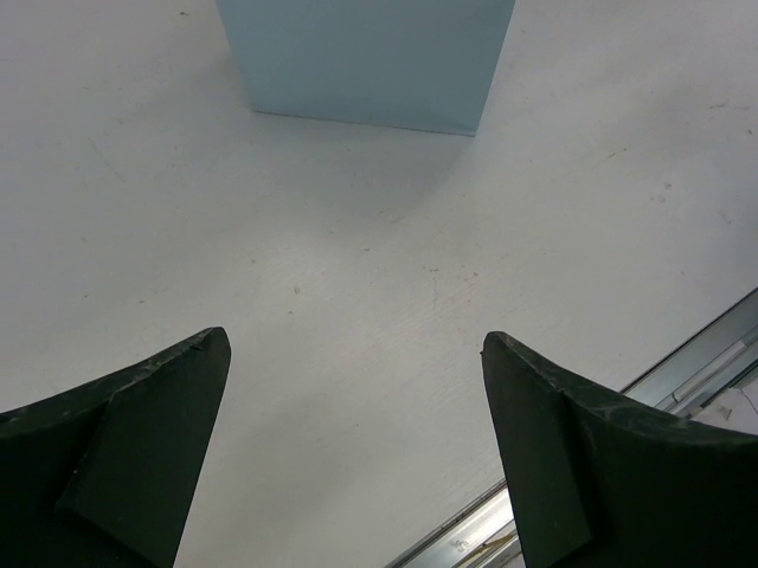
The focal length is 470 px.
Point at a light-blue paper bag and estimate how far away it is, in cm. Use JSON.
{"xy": [409, 64], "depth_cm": 35.0}
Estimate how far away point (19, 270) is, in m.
0.39
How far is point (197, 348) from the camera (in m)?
0.12
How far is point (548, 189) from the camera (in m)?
0.40
